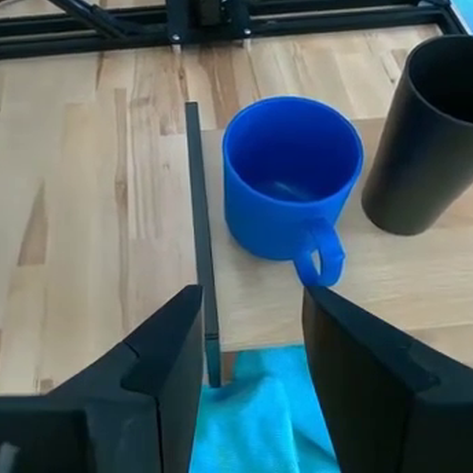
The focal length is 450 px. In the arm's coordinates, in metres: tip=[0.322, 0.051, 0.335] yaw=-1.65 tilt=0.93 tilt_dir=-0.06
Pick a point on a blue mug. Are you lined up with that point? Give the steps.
Blue mug: pixel (292, 142)
Where the gripper would land if lowered vertically: (240, 451)
Gap right in the picture ≈ 0.040 m
Gap up in the picture ≈ 0.181 m
Picture right, in the arm's axes = (cos(yaw), sin(yaw)) = (cos(-1.65), sin(-1.65)) = (-0.079, -0.997)
Picture up, in the arm's axes = (-sin(yaw), cos(yaw)) = (0.997, -0.079)
Move = gap right * picture right + gap up * picture up = 0.040 * (-0.079, -0.997) + 0.181 * (0.997, -0.079) = (0.177, -0.054) m
New position = tip + move = (0.322, 0.051) + (0.177, -0.054) = (0.499, -0.003) m
Distance to move = sqrt(0.177^2 + (-0.054)^2) = 0.185 m
Lined up (within 0.02 m)? 0.185 >= 0.02, so no
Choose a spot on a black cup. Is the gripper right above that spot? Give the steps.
Black cup: pixel (472, 90)
Where the gripper would land if lowered vertically: (240, 451)
Gap right in the picture ≈ 0.150 m
Gap up in the picture ≈ 0.182 m
Picture right, in the arm's axes = (cos(yaw), sin(yaw)) = (cos(-1.65), sin(-1.65)) = (-0.079, -0.997)
Picture up, in the arm's axes = (-sin(yaw), cos(yaw)) = (0.997, -0.079)
Move = gap right * picture right + gap up * picture up = 0.150 * (-0.079, -0.997) + 0.182 * (0.997, -0.079) = (0.170, -0.164) m
New position = tip + move = (0.322, 0.051) + (0.170, -0.164) = (0.492, -0.113) m
Distance to move = sqrt(0.170^2 + (-0.164)^2) = 0.236 m
Lined up (within 0.02 m)? 0.236 >= 0.02, so no
